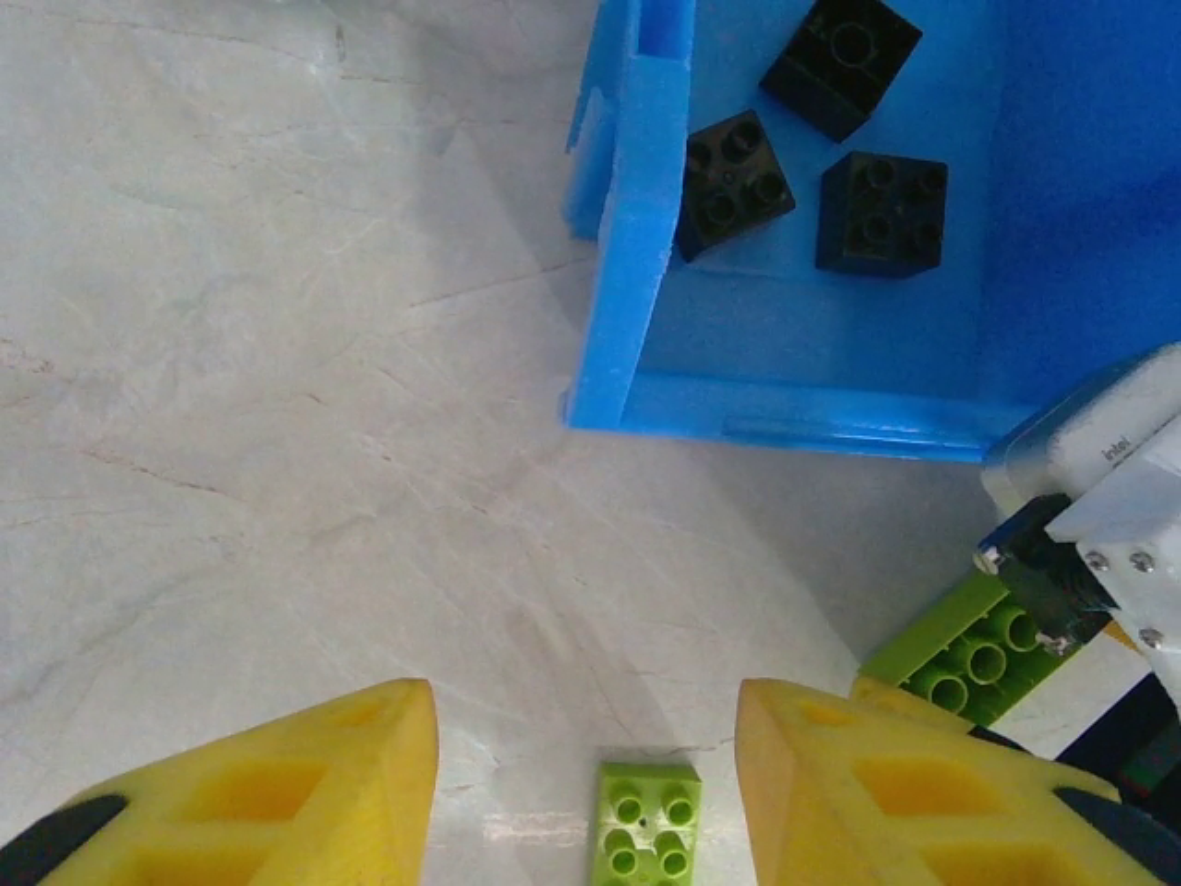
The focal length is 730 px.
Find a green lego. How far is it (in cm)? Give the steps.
Position in the image: (646, 835)
Endpoints: (596, 822), (696, 830)
Apparent span = √((696 − 596)² + (830 − 822)²) = 100 px
Real span ≈ 3.1 cm
Distance = focal length × real span / apparent span = 730 × 3.1 / 100 = 22.6 cm
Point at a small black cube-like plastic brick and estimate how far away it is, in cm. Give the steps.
Position in the image: (735, 185)
Endpoints: (696, 135), (743, 233)
Apparent span = √((743 − 696)² + (233 − 135)²) = 109 px
Real span ≈ 3.1 cm
Distance = focal length × real span / apparent span = 730 × 3.1 / 109 = 20.8 cm
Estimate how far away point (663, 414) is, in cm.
17.5
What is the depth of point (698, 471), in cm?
23.3
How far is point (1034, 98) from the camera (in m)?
0.224
